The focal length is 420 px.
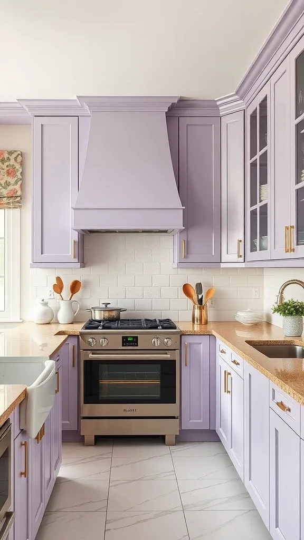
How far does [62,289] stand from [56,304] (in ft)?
0.67

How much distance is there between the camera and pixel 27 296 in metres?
3.86

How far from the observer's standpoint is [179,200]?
3312mm

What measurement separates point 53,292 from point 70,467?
1535 millimetres

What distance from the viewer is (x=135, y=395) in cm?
326

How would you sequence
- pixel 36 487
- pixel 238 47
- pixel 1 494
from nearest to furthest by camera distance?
pixel 1 494, pixel 36 487, pixel 238 47

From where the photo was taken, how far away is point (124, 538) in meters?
2.13

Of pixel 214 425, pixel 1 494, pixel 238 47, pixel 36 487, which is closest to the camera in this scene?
pixel 1 494

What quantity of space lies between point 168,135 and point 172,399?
2.14 meters

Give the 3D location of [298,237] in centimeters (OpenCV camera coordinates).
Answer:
(77, -17, 220)

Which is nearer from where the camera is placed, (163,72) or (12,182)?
(163,72)

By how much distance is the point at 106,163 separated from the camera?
11.1 feet

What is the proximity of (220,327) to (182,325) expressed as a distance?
32 centimetres

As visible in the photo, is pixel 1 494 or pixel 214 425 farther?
pixel 214 425

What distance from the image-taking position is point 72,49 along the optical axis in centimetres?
258

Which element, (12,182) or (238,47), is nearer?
(238,47)

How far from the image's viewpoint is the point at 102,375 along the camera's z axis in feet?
10.7

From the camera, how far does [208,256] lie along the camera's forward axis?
141 inches

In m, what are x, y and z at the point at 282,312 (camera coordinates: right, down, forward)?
(0.87, 0.28, 2.80)

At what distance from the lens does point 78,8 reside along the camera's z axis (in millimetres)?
2178

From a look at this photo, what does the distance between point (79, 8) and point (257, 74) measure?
1304mm

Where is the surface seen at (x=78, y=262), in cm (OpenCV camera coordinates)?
(-62, -6, 356)

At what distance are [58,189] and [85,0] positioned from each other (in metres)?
1.62
